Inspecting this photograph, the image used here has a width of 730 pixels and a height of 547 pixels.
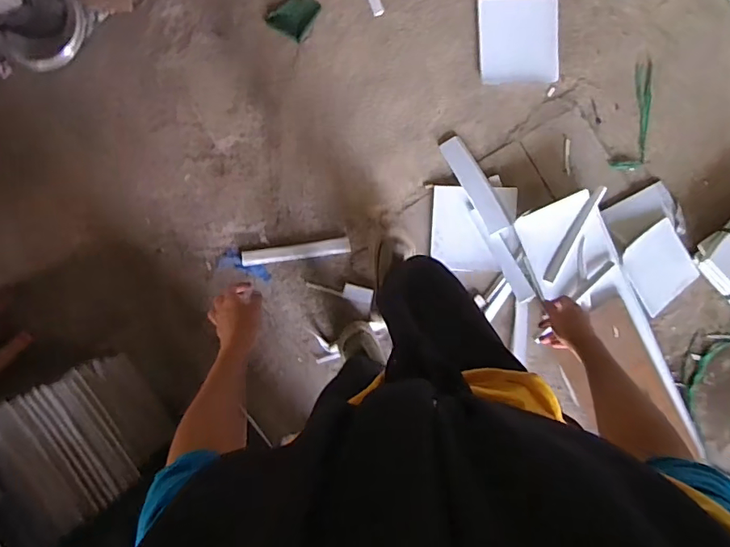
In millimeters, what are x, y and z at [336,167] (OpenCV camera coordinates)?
(-76, -288, 1341)

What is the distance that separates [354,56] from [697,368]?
128.8 centimetres

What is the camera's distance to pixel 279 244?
133.0 centimetres

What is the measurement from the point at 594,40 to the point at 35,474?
1.675 meters

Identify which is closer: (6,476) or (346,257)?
(6,476)

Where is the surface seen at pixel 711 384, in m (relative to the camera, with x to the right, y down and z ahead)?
(0.980, 0.313, 1.345)

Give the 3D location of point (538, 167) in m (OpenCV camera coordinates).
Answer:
(0.475, -0.291, 1.326)

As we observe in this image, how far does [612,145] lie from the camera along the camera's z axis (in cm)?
133.6

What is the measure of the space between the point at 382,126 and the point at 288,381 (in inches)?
28.93

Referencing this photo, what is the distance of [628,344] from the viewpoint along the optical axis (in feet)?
4.160

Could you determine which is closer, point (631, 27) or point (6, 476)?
point (6, 476)

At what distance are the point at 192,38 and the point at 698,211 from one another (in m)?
1.432

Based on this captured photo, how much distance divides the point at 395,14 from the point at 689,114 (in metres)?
0.855

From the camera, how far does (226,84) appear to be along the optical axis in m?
1.304

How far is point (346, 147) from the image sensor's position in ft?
4.396

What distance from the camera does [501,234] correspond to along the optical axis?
1.303 m

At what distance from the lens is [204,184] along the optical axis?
4.324 feet

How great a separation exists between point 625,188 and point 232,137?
1066 mm

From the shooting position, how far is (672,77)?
4.385ft

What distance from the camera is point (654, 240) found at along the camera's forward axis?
1.312 meters
